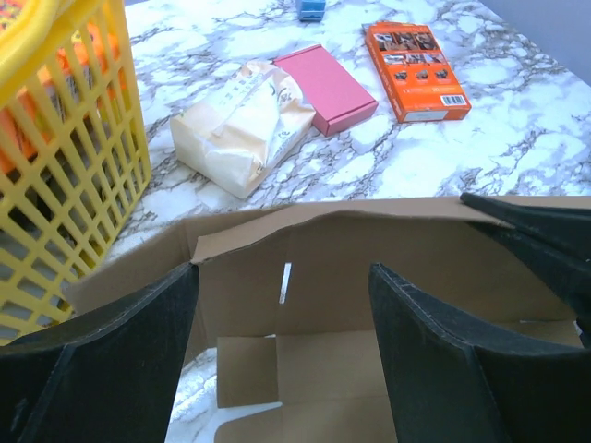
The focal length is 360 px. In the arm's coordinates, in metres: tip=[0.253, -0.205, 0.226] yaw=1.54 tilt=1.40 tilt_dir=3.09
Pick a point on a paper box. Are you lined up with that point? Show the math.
Paper box: pixel (342, 101)
Where the gripper would land if lowered straight down: (266, 359)
Gap right in the picture ≈ 0.083 m
Gap up in the picture ≈ 0.306 m
Picture right, in the arm's axes = (cos(yaw), sin(yaw)) = (cos(1.54), sin(1.54)) = (0.031, 1.000)
Picture up, in the arm's axes = (-sin(yaw), cos(yaw)) = (-1.000, 0.031)
Move = gap right · picture right + gap up · picture up = 0.083 · (0.031, 1.000) + 0.306 · (-1.000, 0.031) = (-0.303, 0.092) m
New position = tip + move = (0.253, -0.205) + (-0.303, 0.092) = (-0.050, -0.113) m
Distance to move = √((-0.303)² + 0.092²) = 0.317 m
Lined up (within 0.02 m)? 0.317 ≥ 0.02, so no
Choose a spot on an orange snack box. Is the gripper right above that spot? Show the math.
Orange snack box: pixel (426, 92)
Where the gripper would land if lowered straight down: (266, 359)
Gap right in the picture ≈ 0.200 m
Gap up in the picture ≈ 0.339 m
Picture right, in the arm's axes = (cos(yaw), sin(yaw)) = (cos(1.54), sin(1.54)) = (0.031, 1.000)
Picture up, in the arm's axes = (-sin(yaw), cos(yaw)) = (-1.000, 0.031)
Move = gap right · picture right + gap up · picture up = 0.200 · (0.031, 1.000) + 0.339 · (-1.000, 0.031) = (-0.333, 0.211) m
New position = tip + move = (0.253, -0.205) + (-0.333, 0.211) = (-0.080, 0.006) m
Distance to move = √((-0.333)² + 0.211²) = 0.394 m
Lined up (within 0.02 m)? 0.394 ≥ 0.02, so no
